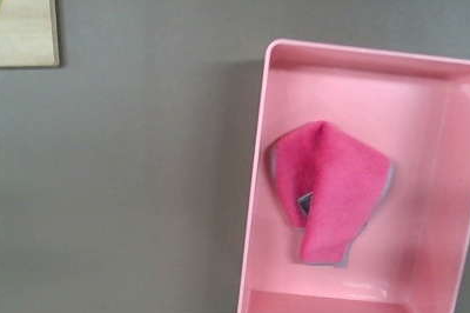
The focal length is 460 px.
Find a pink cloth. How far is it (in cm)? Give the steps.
Location: (331, 178)
Edge pixels: (270, 167), (367, 220)
Apparent size = √((367 - 270)² + (220 - 167)²) = 111 px
Actual size ≈ 13.5 cm
Distance from the camera = focal length × actual size / apparent size = 460 × 13.5 / 111 = 55.9 cm
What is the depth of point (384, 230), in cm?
59.1
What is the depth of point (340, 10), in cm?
53.6
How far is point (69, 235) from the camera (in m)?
0.59
